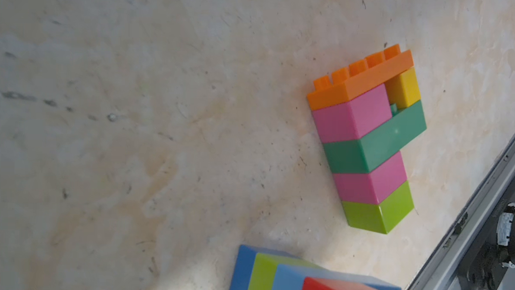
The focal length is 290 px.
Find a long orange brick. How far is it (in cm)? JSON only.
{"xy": [352, 80], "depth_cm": 14.2}
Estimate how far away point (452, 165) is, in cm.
26.7
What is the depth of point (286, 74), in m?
0.15
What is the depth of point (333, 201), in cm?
18.1
